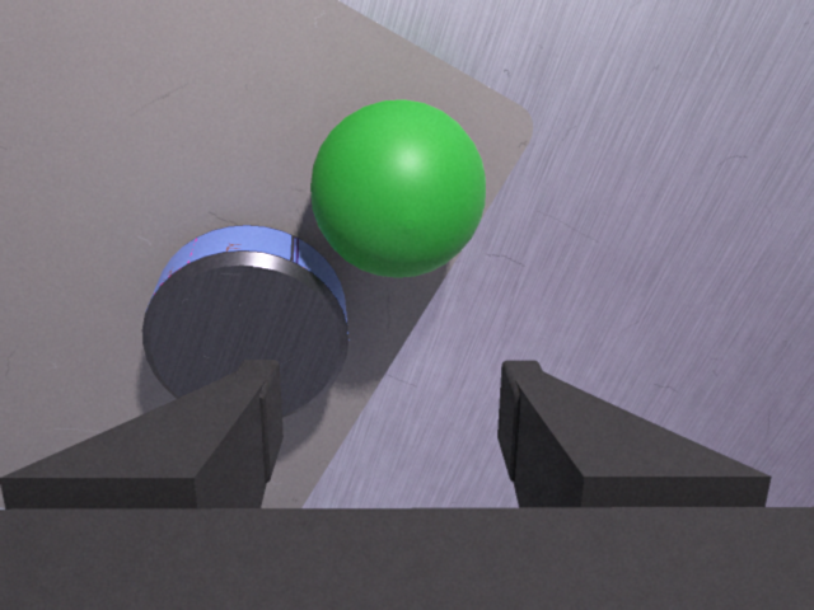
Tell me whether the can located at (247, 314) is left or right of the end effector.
left
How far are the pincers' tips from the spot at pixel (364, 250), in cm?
10.1 centimeters
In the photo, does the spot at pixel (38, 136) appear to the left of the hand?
yes
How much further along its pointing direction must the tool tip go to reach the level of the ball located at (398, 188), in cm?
9.3 centimeters
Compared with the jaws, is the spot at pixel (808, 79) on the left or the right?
right
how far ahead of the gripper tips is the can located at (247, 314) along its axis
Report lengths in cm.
12.7 centimeters
